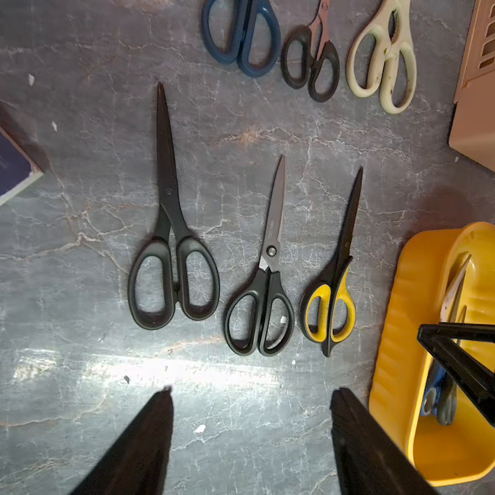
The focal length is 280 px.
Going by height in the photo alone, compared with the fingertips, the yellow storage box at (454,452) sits lower.
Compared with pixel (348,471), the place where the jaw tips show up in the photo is higher.
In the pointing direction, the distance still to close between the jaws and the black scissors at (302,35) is 9.3 in.
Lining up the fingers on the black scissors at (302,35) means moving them 1.8 in to the right and 5.2 in up.
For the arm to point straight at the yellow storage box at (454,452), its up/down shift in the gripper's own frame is 9.9 in down.
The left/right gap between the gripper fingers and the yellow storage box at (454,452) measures 9.1 in to the right.
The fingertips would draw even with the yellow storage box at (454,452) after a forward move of 4.7 in.
